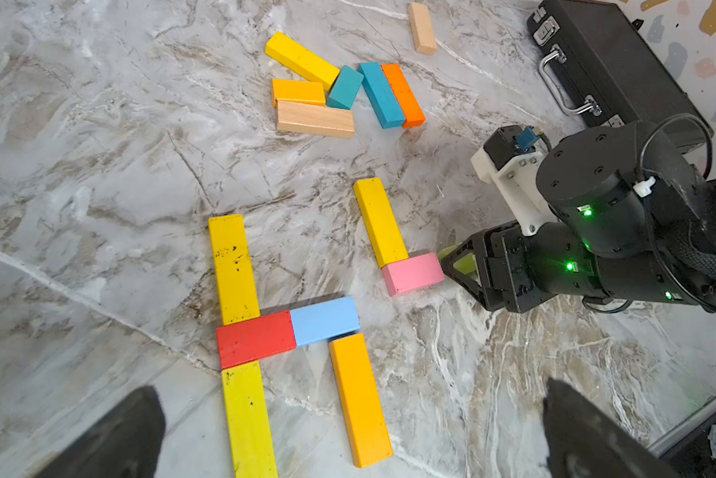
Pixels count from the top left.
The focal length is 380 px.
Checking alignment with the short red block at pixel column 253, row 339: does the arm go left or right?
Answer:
left
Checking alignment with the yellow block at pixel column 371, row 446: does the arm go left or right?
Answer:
right
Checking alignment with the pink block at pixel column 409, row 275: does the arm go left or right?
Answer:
right
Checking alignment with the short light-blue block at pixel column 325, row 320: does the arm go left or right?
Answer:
left
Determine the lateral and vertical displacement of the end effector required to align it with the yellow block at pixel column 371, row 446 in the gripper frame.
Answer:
right by 1.6 cm; down by 22.2 cm
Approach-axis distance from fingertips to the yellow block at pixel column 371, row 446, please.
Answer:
approximately 12.2 cm
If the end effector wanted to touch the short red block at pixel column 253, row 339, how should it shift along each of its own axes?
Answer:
left by 7.9 cm; down by 15.6 cm; forward by 16.3 cm
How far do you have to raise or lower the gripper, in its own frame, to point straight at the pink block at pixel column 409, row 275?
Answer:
down by 16.0 cm
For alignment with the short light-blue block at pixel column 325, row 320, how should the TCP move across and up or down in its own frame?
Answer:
left by 2.2 cm; down by 16.3 cm
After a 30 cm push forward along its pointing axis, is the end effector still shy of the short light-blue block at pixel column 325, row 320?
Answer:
nope
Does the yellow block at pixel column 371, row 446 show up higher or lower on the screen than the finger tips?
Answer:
lower
